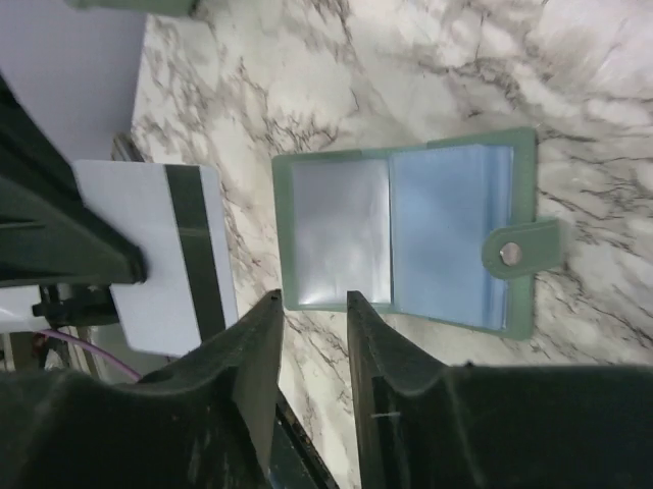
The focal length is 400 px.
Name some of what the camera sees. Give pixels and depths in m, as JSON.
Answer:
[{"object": "holder", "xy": [312, 306], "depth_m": 0.258}]

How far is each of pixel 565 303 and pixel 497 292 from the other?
30 millimetres

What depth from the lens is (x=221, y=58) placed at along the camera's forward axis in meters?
0.387

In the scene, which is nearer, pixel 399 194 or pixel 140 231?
pixel 140 231

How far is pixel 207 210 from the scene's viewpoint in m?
0.135

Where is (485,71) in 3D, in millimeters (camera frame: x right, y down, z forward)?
(79, -89, 201)

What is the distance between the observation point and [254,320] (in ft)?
0.363

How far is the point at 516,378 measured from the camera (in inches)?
1.28

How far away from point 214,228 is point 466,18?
0.171m

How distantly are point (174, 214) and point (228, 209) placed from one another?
27.7 cm

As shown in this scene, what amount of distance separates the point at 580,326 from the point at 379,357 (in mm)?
143

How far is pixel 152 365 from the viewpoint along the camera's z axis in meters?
0.568

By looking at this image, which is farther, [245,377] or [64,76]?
[64,76]

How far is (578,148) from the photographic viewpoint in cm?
17.5

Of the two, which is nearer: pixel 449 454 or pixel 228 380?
pixel 449 454

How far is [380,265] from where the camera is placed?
251 mm

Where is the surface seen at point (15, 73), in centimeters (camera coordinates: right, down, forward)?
(-41.4, -22.9, 52.1)

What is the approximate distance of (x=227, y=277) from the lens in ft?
0.485
